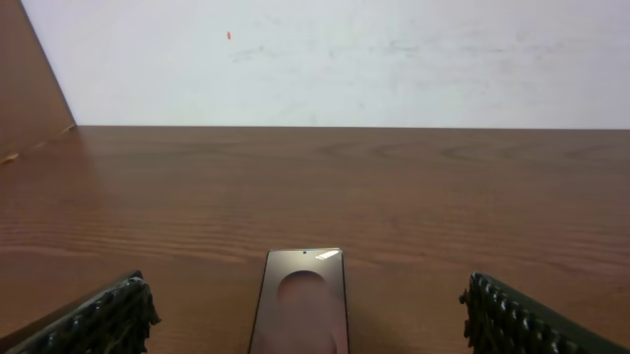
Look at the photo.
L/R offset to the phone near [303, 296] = Left 12 millimetres
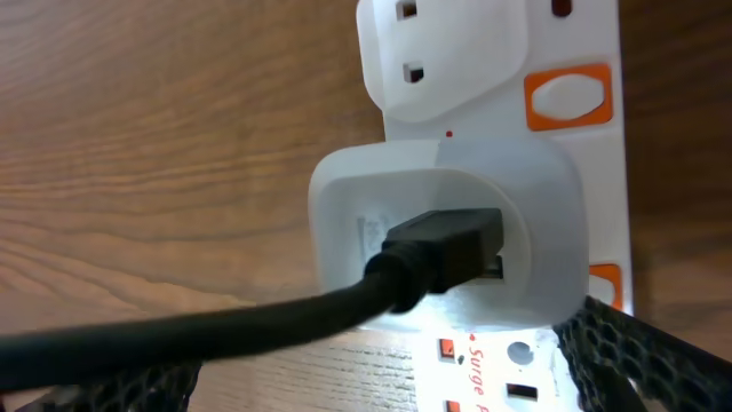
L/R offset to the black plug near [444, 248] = Right 12 millimetres
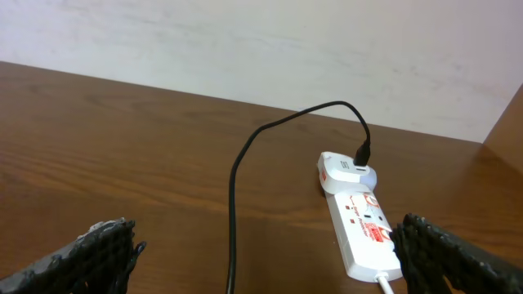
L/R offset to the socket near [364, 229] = Right 118 millimetres
